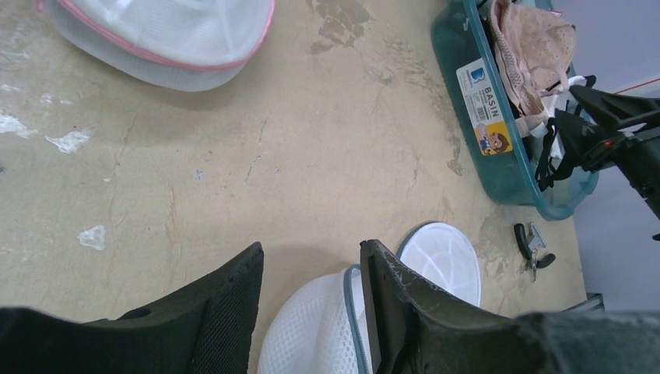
> Give me the direct distance from the teal basin near [510, 171] to the label near [482, 105]. In centimeters, please. Format: JSON
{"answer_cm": 9.5}
> Determine whether the teal basin near [510, 171] is positioned at a distance of less than 60cm from the camera. Format: JSON
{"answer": true}
> Depth to the label near [482, 105], please. In centimeters, please. Format: JSON
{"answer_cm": 43.7}
